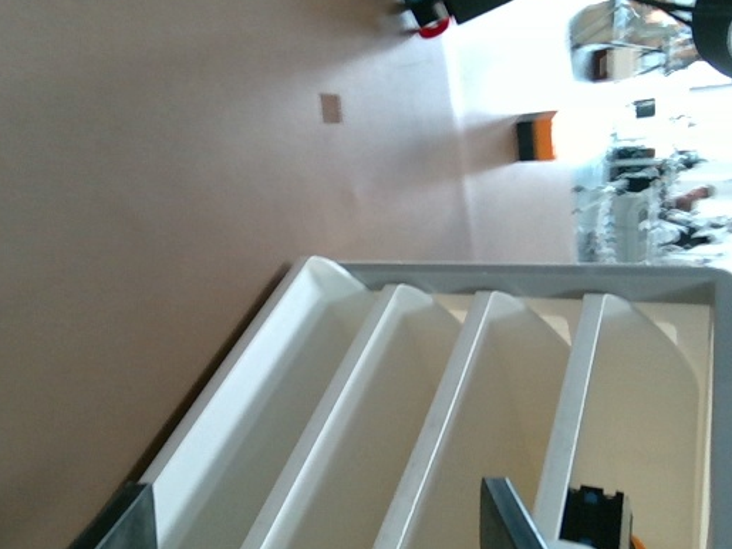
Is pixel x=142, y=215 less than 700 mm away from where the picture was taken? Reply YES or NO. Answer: YES
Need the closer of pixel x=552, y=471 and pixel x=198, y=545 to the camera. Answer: The nearer one is pixel x=552, y=471.
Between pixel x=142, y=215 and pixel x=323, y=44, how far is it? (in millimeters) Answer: The distance is about 233 mm.
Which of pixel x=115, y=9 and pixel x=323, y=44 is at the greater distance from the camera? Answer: Pixel x=323, y=44 is more distant.
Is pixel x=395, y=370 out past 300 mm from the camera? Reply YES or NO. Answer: YES
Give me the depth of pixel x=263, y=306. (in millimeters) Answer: I'd estimate 399 mm.
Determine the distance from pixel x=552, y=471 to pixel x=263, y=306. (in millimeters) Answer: That's roughly 228 mm.
